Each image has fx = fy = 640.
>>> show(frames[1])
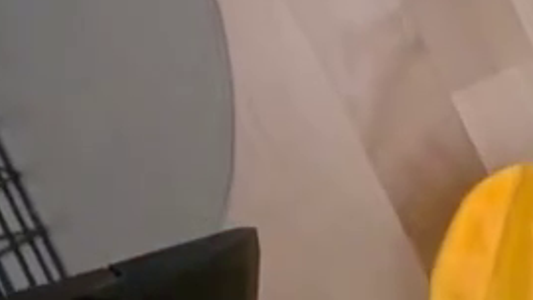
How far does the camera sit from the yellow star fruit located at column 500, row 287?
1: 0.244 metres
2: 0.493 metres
1
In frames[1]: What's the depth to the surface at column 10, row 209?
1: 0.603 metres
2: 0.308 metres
2
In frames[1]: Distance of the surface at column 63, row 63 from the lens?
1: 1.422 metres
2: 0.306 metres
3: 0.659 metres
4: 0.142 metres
2
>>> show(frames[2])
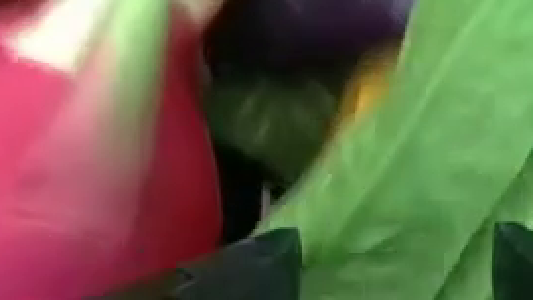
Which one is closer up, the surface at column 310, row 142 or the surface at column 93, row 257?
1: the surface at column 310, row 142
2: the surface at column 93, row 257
2
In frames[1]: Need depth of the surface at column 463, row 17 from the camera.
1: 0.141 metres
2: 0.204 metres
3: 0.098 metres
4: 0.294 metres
4
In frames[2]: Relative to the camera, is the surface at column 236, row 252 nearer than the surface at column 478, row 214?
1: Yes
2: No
1
